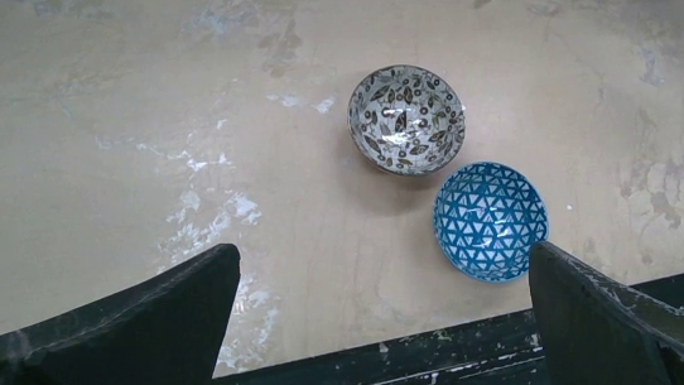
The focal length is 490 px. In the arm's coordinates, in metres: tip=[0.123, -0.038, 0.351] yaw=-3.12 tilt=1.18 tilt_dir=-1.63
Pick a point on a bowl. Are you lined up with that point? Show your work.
Bowl: pixel (489, 208)
Going straight down, the gripper lands at: (321, 314)
Offset right in the picture: about 0.166 m
Offset up in the picture: about 0.109 m
Picture right, in the arm's axes = (cos(yaw), sin(yaw)) = (cos(-3.12), sin(-3.12)) = (-1.000, -0.022)
Picture up, in the arm's axes = (-sin(yaw), cos(yaw)) = (0.022, -1.000)
Move = offset right * picture right + offset up * picture up = 0.166 * (-1.000, -0.022) + 0.109 * (0.022, -1.000) = (-0.164, -0.113) m
New position = tip + move = (0.123, -0.038) + (-0.164, -0.113) = (-0.041, -0.151) m
Distance to move = sqrt((-0.164)^2 + (-0.113)^2) = 0.199 m
Lined up (within 0.02 m)? 0.199 >= 0.02, so no
